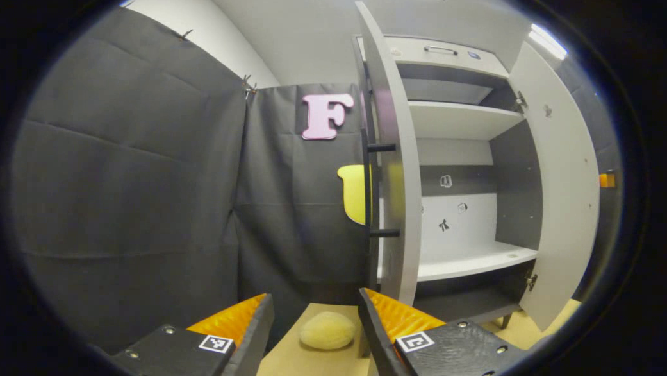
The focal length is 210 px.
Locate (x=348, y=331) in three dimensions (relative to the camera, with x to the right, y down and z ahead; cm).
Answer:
(7.1, 56.6, 55.0)

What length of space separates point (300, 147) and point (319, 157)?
12.0 centimetres

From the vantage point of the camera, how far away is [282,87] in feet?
3.827

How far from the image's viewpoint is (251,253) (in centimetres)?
94.3

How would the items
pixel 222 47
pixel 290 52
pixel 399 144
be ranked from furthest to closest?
pixel 290 52
pixel 222 47
pixel 399 144

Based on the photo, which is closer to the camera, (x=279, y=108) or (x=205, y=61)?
(x=205, y=61)

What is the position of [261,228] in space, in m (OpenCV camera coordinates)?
(-0.361, 0.234, 0.965)

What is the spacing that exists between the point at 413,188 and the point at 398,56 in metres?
0.543

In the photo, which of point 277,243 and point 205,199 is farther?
point 277,243

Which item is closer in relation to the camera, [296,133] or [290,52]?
[296,133]

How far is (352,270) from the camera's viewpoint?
0.933 metres

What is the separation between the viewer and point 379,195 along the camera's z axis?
460 millimetres

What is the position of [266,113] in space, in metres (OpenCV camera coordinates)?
(-0.398, -0.518, 1.118)

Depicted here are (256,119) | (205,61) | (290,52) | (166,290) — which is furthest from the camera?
(290,52)

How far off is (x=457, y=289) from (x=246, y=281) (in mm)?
1012

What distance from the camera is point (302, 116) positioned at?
1115 mm

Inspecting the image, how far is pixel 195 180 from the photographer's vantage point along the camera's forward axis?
0.736m

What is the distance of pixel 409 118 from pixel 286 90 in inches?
47.54

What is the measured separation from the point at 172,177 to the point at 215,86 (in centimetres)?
63.6

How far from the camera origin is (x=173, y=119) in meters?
0.608

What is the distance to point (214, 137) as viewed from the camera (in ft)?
2.828

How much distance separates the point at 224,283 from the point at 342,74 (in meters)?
3.106

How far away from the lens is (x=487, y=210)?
0.632 metres
